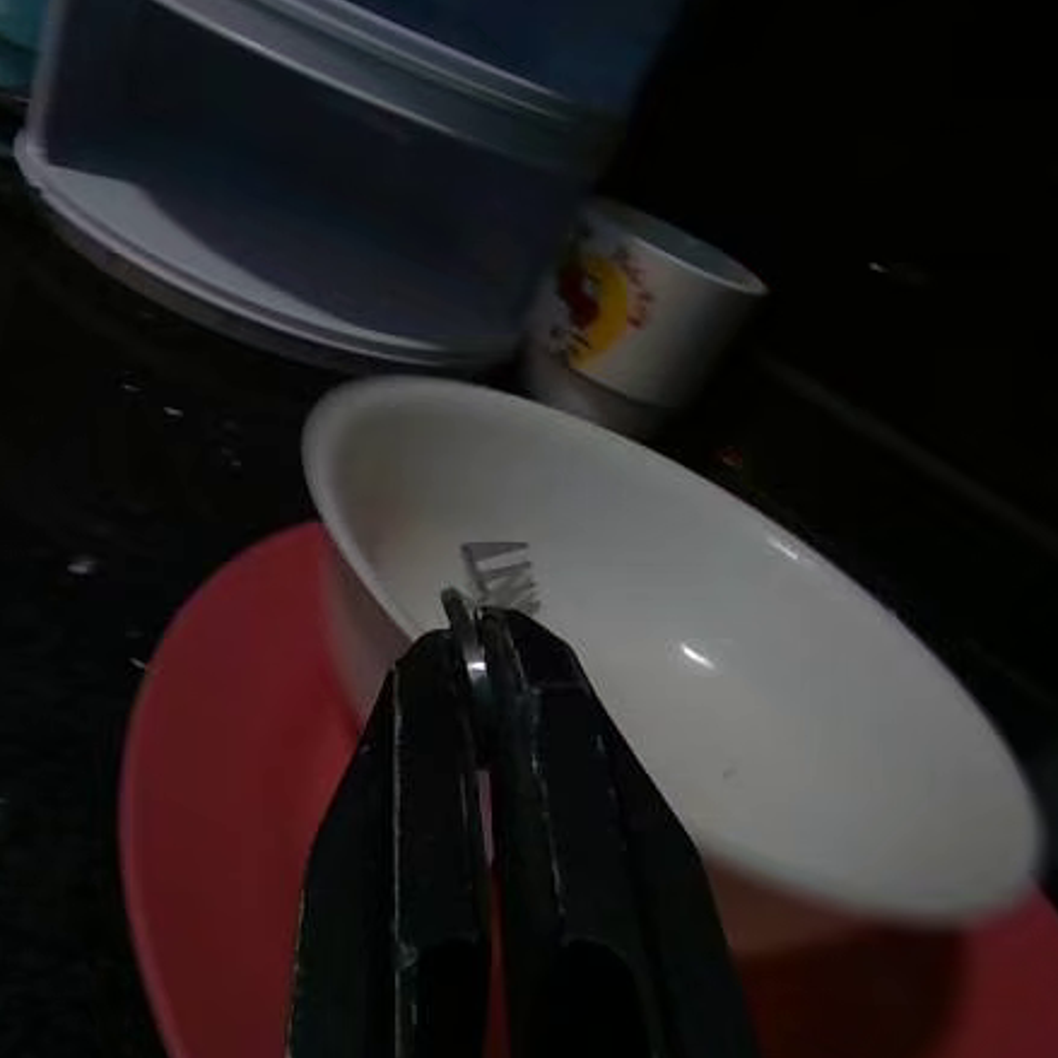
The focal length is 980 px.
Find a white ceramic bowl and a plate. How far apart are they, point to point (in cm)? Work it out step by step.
White ceramic bowl: pixel (810, 702), depth ≈ 21.3 cm
Plate: pixel (998, 1011), depth ≈ 19.4 cm
Gap in the image plane ≈ 6.5 cm
Depth gap = 21.3 − 19.4 = 1.9 cm
Total distance = √(gap in the image plane² + depth gap²) = √(6.5² + 1.9²) = 6.8 cm
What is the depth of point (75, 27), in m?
0.369
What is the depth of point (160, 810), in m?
0.145
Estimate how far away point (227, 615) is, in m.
0.187
